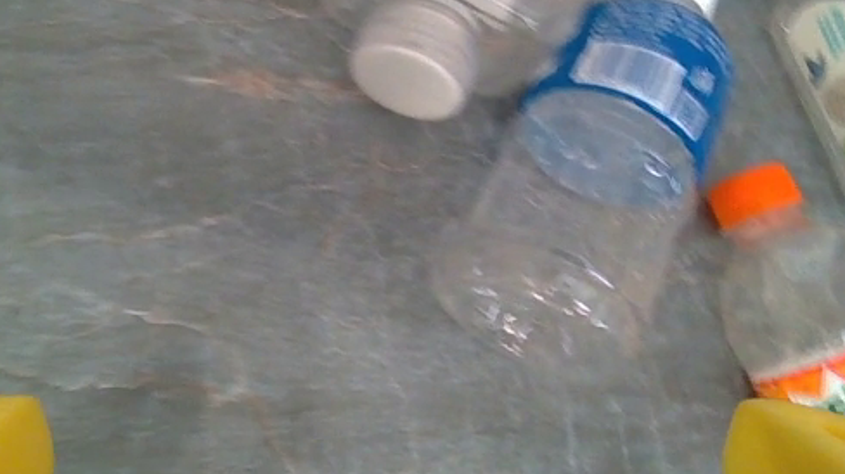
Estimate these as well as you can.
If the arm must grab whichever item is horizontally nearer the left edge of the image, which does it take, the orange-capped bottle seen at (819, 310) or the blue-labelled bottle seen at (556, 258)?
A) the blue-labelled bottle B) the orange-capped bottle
A

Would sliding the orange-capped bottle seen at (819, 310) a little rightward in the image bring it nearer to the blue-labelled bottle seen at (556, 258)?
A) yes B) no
B

